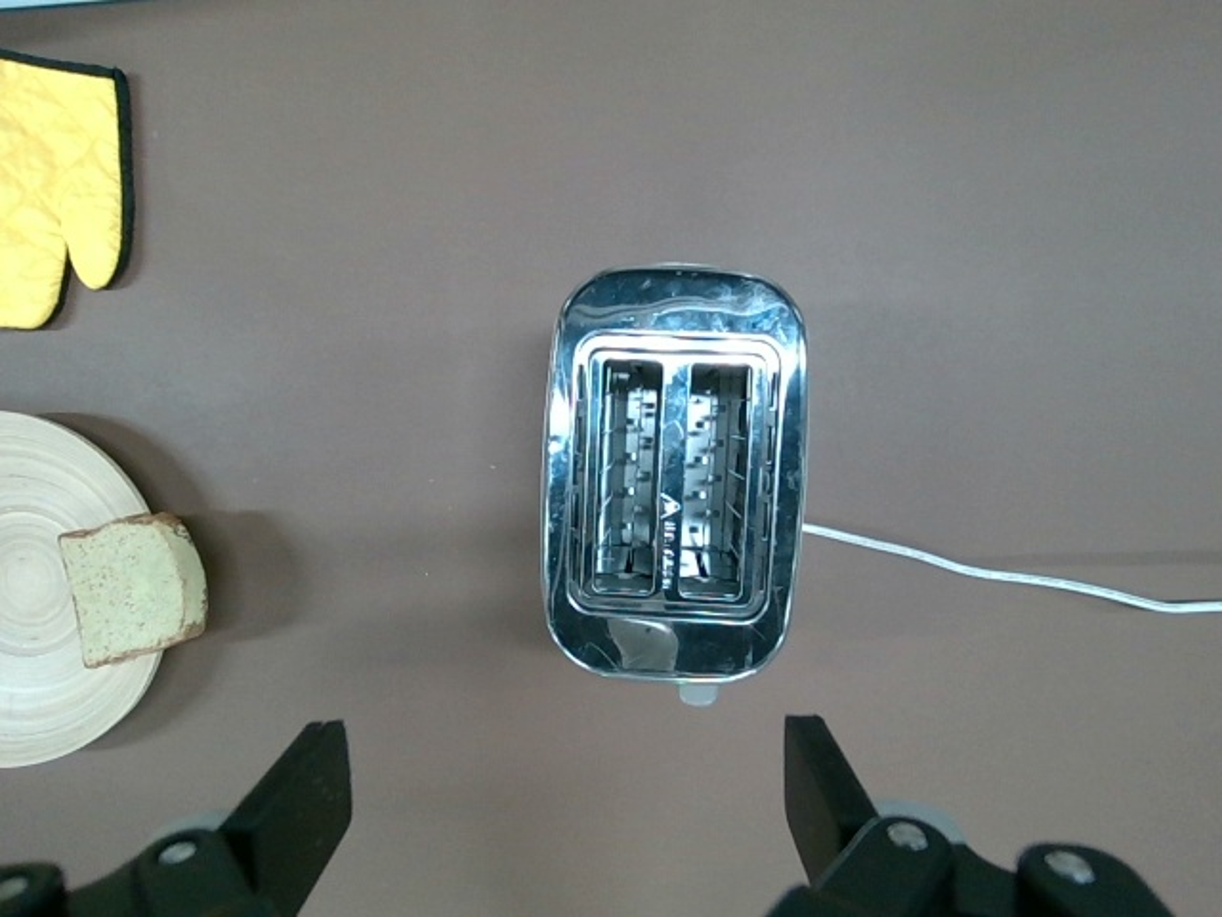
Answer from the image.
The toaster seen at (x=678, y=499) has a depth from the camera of 17 in.
